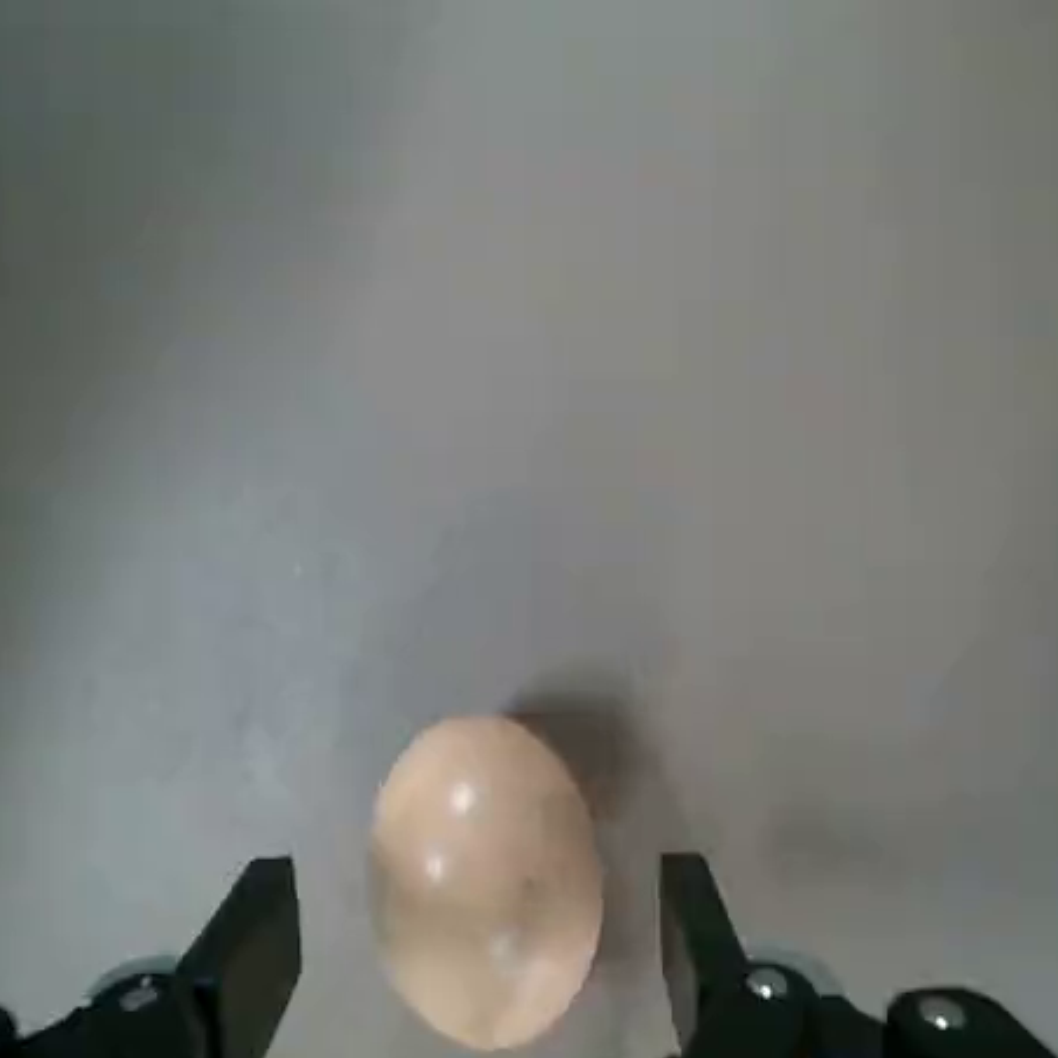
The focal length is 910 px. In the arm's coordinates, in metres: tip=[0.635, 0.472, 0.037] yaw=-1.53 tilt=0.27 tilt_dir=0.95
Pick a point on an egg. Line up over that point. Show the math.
Egg: at (488, 878)
Where the gripper would land: (484, 883)
Gap right in the image ≈ 0.003 m
Gap up in the image ≈ 0.003 m
Image right, in the arm's axes = (cos(yaw), sin(yaw)) = (cos(-1.53), sin(-1.53)) = (0.041, -0.999)
Image up, in the arm's axes = (-sin(yaw), cos(yaw)) = (0.999, 0.041)
Move = gap right × image right + gap up × image up = 0.003 × (0.041, -0.999) + 0.003 × (0.999, 0.041) = (0.003, -0.003) m
Target = tip + move = (0.635, 0.472) + (0.003, -0.003) = (0.638, 0.469) m
Length of the move = √(0.003² + (-0.003)²) = 0.004 m
Already lined up (within 0.02 m)? 0.004 < 0.02, so yes
